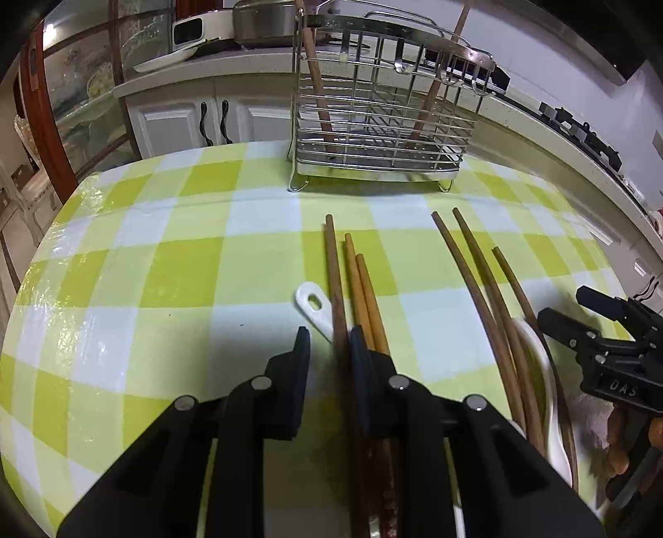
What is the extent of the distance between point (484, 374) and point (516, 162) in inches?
17.20

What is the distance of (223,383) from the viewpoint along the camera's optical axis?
115 millimetres

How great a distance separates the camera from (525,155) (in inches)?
13.14

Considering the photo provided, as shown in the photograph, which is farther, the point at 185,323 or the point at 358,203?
the point at 358,203

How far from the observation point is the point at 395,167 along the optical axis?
0.623 feet

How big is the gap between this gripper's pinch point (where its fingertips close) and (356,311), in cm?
2.4

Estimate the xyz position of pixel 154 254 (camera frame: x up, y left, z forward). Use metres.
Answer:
(0.014, 0.133, 0.160)

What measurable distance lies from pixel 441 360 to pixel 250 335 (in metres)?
0.109

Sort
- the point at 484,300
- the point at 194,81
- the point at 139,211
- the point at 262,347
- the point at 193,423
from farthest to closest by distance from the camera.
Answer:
the point at 194,81 → the point at 139,211 → the point at 484,300 → the point at 262,347 → the point at 193,423

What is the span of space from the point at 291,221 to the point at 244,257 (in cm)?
4.7

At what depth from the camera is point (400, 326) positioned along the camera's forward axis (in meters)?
0.144

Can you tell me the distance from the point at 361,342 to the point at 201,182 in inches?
8.33

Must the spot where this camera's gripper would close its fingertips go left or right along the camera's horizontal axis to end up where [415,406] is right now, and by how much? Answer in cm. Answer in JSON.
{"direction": "right", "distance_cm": 2.5}

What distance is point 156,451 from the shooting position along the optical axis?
0.042 metres

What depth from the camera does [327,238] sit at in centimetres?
17.9

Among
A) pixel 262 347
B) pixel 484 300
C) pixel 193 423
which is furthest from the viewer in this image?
pixel 484 300

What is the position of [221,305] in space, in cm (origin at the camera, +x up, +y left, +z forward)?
(-1.9, 6.5, 14.2)

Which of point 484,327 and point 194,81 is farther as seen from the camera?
point 194,81

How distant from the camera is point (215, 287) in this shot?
0.489 ft

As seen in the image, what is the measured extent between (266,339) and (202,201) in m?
0.140

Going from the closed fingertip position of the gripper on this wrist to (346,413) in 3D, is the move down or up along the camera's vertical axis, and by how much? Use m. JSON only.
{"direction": "down", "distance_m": 0.034}

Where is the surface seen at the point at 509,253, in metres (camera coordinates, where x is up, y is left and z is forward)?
(0.018, -0.165, 0.194)

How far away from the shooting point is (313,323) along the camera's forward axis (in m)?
0.137

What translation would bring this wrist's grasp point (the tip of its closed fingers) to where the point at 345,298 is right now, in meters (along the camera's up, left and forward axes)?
(0.020, -0.009, 0.022)

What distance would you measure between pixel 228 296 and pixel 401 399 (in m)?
0.116

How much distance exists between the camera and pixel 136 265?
15.2 cm

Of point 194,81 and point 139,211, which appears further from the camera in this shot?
point 194,81
